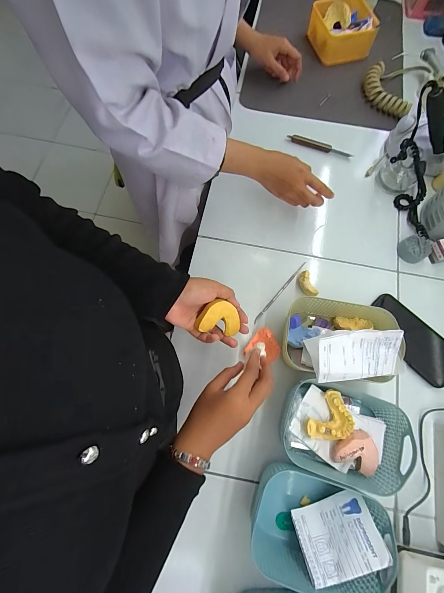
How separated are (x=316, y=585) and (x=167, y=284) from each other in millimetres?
399

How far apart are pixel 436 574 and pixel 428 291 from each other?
1.390 feet

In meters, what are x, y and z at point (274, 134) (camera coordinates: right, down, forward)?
(0.129, -0.380, 0.643)

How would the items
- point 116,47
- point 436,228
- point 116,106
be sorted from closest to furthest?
1. point 116,47
2. point 116,106
3. point 436,228

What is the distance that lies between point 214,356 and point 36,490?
32.3 centimetres

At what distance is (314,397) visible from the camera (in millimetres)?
406

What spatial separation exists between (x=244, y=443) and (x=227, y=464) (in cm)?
3.9

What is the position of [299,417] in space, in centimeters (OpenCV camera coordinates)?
(12.0, 18.3, 39.7)

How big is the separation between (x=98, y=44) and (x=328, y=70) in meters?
0.616

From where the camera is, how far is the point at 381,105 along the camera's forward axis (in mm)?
620

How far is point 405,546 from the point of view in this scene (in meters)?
0.347

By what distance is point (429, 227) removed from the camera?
0.502 metres

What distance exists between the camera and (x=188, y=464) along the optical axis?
0.985 ft

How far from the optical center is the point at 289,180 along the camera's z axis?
0.458m

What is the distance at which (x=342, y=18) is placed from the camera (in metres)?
0.644

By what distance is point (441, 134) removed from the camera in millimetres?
466

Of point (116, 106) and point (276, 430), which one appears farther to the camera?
point (276, 430)

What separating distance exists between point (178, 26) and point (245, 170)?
19.5 centimetres

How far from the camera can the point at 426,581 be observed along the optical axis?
1.001ft

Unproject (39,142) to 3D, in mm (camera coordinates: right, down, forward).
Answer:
(-992, -844, 1574)

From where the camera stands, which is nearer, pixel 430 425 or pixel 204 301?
pixel 204 301

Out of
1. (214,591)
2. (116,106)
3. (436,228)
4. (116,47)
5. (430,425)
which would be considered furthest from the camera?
(436,228)
